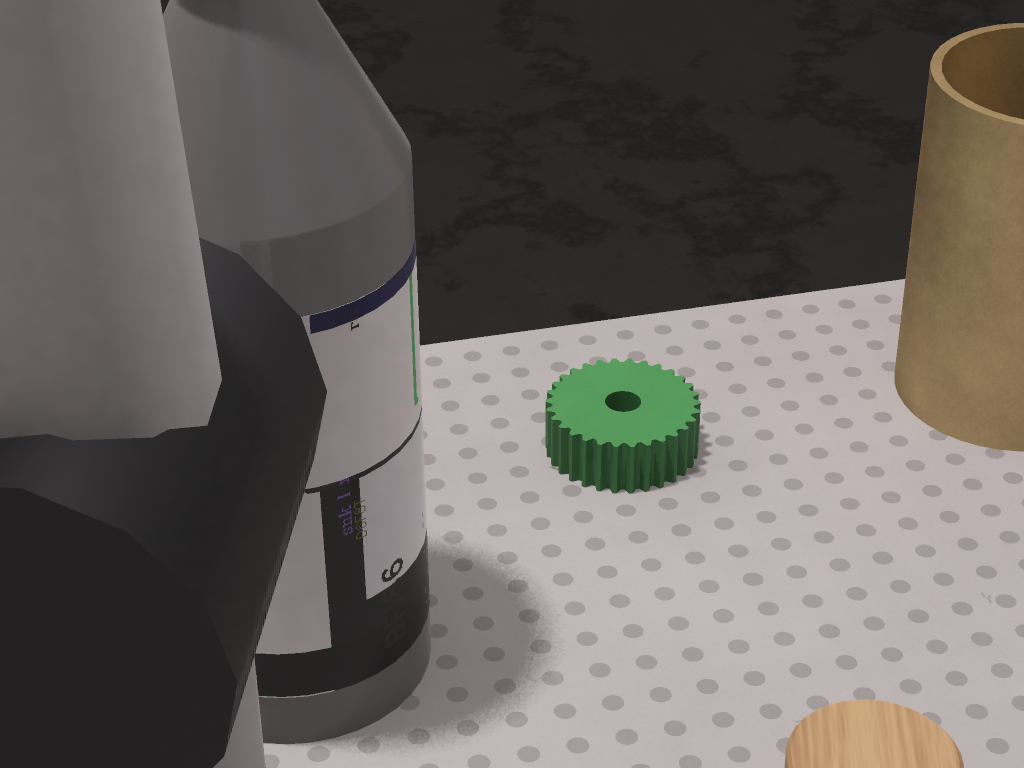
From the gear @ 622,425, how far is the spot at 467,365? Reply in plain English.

Straight line: 7.2 cm.

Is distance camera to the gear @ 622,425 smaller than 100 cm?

yes

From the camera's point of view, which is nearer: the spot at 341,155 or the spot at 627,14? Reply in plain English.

The spot at 341,155 sits closer.

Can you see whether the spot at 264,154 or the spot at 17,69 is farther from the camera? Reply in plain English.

The spot at 264,154.

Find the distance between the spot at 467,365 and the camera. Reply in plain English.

Maybe 63.1 cm.

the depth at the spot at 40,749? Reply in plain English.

Around 29.3 cm.

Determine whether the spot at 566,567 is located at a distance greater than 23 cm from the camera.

yes

